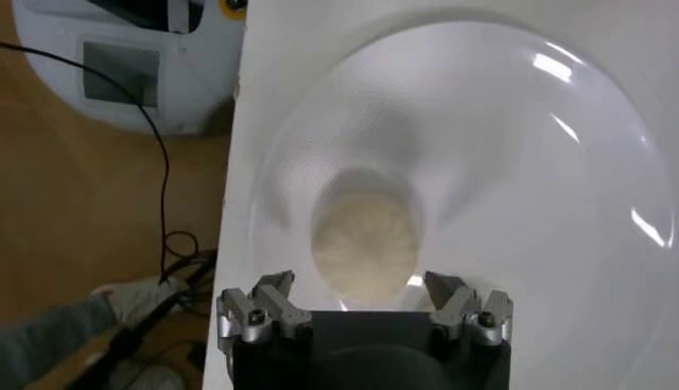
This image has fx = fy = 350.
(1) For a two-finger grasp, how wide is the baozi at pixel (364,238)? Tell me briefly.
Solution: roughly 8.4 centimeters
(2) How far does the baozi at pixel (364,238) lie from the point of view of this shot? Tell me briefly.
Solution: Depth: 27.8 centimeters.
